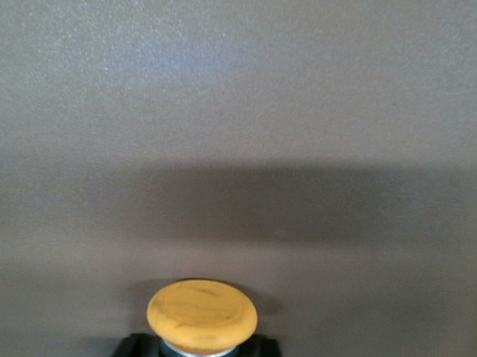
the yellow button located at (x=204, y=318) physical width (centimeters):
3.8
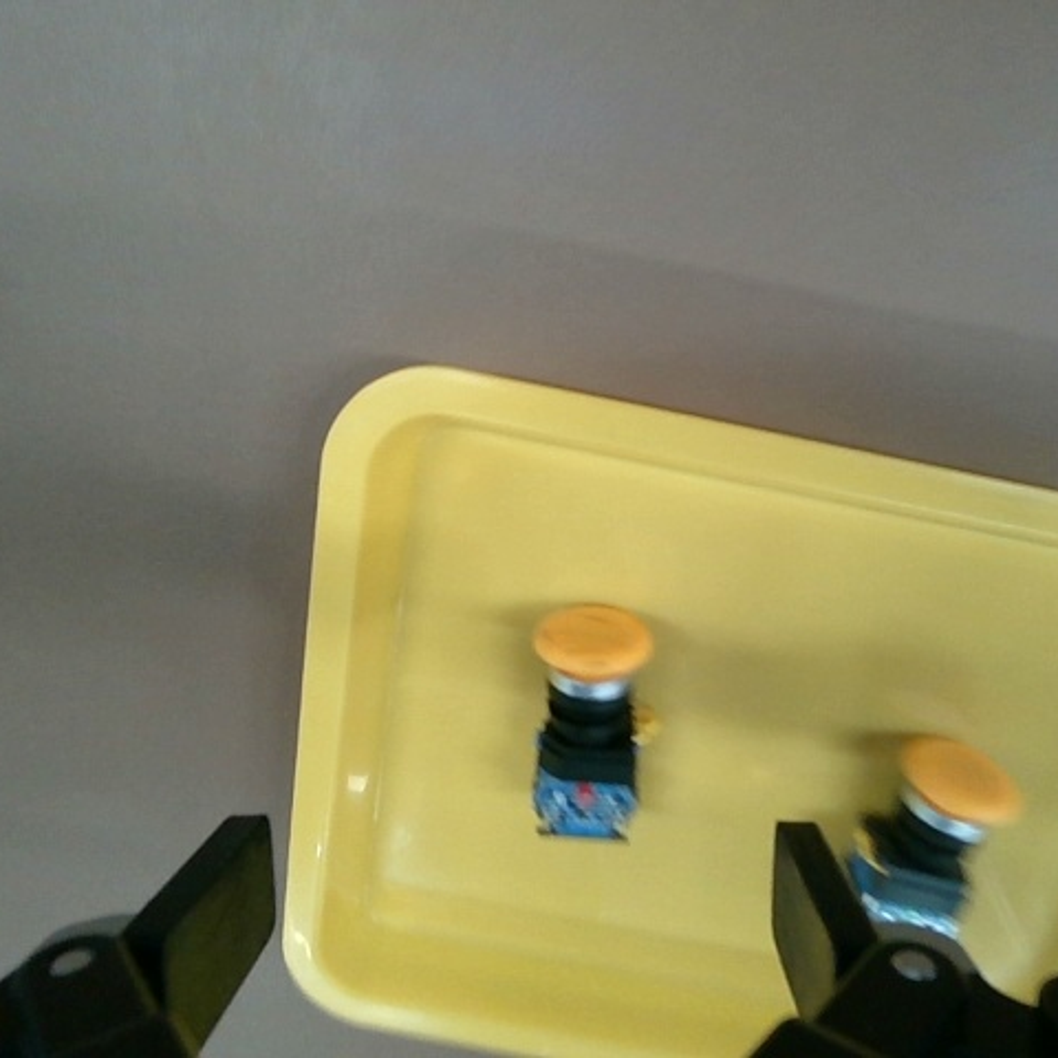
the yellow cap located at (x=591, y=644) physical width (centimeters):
3.9
